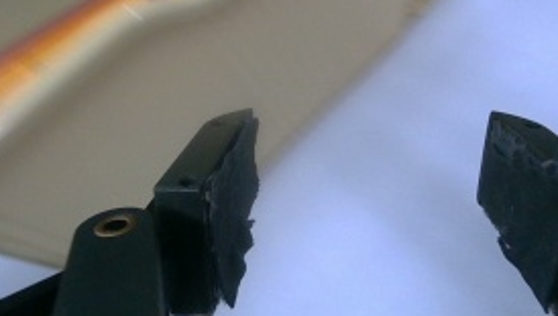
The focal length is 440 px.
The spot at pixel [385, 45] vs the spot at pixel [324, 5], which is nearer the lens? the spot at pixel [324, 5]
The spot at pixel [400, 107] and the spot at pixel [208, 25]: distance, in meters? 0.141 metres
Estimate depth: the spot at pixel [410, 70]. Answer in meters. 0.298 metres
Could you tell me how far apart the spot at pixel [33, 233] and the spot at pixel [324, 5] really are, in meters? 0.192 metres
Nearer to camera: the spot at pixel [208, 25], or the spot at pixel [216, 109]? the spot at pixel [208, 25]
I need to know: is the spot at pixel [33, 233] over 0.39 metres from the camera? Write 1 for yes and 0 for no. 0
